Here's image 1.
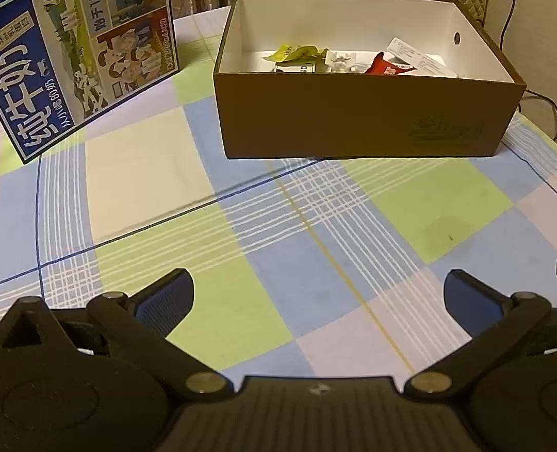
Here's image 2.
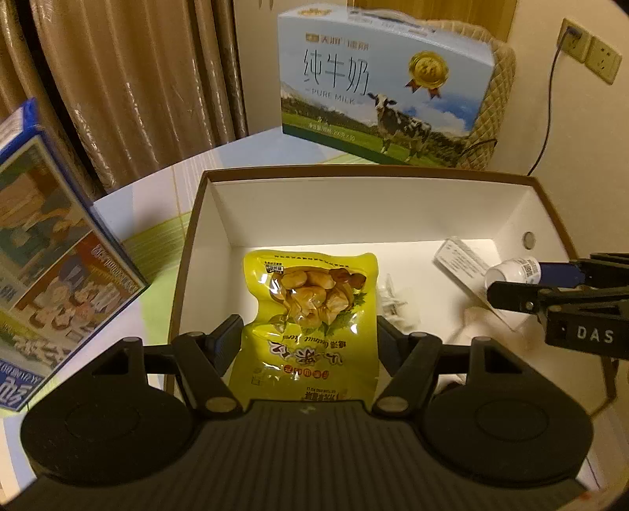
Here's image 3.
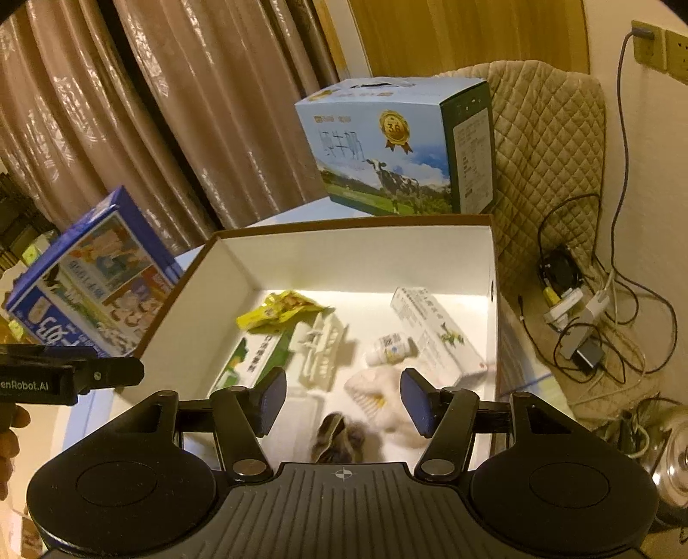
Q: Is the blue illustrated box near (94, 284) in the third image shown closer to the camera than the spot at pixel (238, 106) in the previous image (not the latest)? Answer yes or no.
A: Yes
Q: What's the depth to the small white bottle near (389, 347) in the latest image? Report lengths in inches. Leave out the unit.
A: 12.6
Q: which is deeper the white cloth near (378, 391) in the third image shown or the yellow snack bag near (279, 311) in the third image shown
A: yellow snack bag
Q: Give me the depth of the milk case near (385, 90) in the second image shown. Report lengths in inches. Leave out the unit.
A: 12.5
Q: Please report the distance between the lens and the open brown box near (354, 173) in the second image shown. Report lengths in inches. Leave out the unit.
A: 9.6
